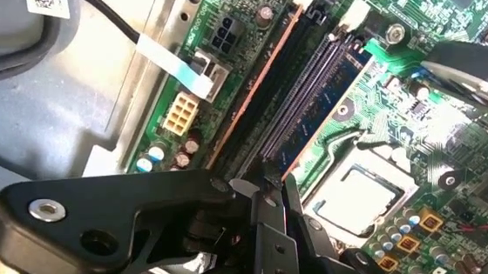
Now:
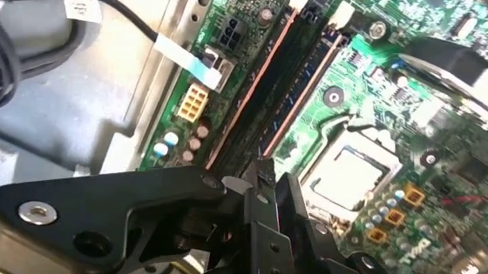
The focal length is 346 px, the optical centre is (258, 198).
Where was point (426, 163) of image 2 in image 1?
[445, 186]
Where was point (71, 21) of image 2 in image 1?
[40, 17]
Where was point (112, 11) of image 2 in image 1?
[91, 8]
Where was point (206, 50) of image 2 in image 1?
[197, 54]
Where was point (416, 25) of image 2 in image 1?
[439, 29]
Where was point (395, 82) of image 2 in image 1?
[413, 93]
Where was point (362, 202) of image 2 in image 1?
[372, 227]
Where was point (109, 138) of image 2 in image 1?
[88, 151]
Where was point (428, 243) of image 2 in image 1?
[443, 272]
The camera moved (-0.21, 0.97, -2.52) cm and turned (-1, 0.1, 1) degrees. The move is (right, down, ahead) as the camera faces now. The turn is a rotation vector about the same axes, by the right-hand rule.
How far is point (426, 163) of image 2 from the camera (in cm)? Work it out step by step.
Match in image 1: (445, 186)
Lens distortion: small
Corrected for the turn = (445, 186) rotated by (1, -0.1, -1) degrees = (444, 177)
Parallax in x = 444 - 426 = 18 px
Pixels from centre = 444 - 258 = 186 px
Depth = (focal length · move right - pixels from centre · move ahead) / parallax = (346 · (-0.21) - 186 · (-2.52)) / 18 = (-72.66 - (-468.72)) / 18 = 396.06 / 18 = 22.0 cm
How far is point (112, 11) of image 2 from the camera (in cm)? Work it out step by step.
Match in image 1: (91, 8)
Lens distortion: small
Corrected for the turn = (91, 8) rotated by (1, -0.1, -1) degrees = (85, 3)
Parallax in x = 85 - 112 = -27 px
Pixels from centre = 85 - 258 = -173 px
Depth = (focal length · move right - pixels from centre · move ahead) / parallax = (346 · (-0.21) - (-173) · (-2.52)) / (-27) = (-72.66 - 435.96) / (-27) = -508.62 / (-27) = 18.8 cm
